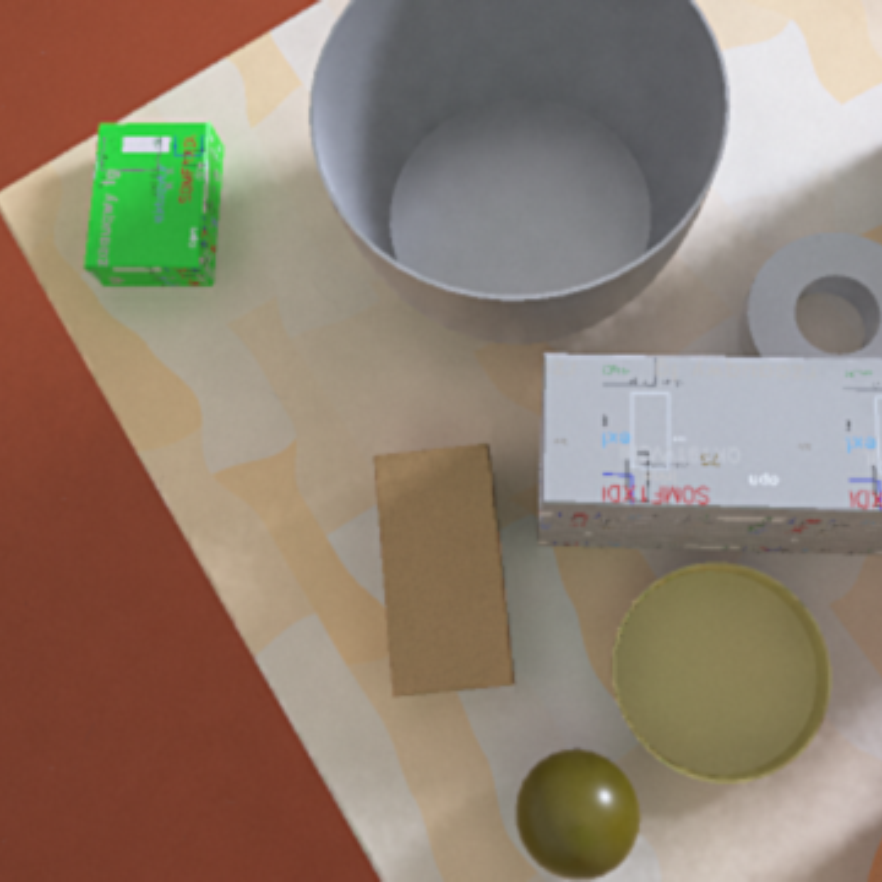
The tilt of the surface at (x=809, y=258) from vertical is 90°.
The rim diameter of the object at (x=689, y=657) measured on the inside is 7.5 centimetres.
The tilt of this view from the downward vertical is 14°.
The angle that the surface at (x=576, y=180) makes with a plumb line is 90°.
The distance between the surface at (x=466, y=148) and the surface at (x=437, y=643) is 20.8 centimetres.
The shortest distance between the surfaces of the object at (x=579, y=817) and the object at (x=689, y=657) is 1.2 centimetres.
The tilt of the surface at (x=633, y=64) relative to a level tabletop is 79°.
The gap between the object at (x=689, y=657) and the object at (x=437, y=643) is 3.5 centimetres.
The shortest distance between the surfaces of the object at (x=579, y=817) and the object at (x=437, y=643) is 2.7 centimetres.
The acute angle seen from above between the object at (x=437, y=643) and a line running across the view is 85°.
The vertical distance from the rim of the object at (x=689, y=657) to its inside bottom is 1.1 centimetres.
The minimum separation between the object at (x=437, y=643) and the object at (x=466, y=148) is 3.8 centimetres.
